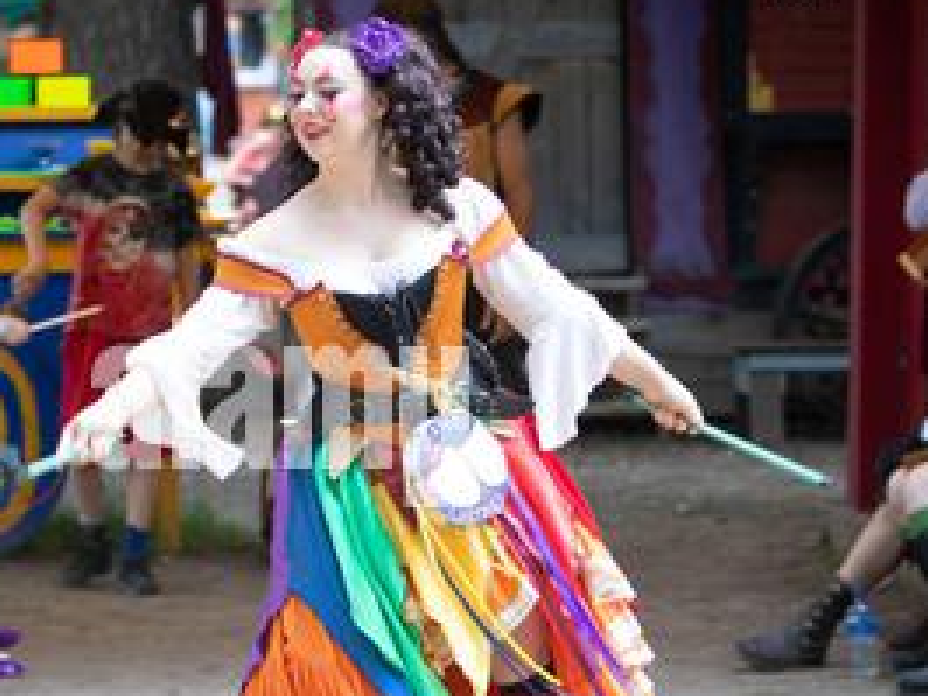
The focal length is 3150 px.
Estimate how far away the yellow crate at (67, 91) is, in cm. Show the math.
Opposite edges: (34, 92), (92, 92)
Real size ≈ 20.3 cm
Apparent size = 92 − 34 = 58 px
Distance from the camera = focal length × real size ÷ apparent size = 3150 × 20.3 ÷ 58 = 1102.5 cm
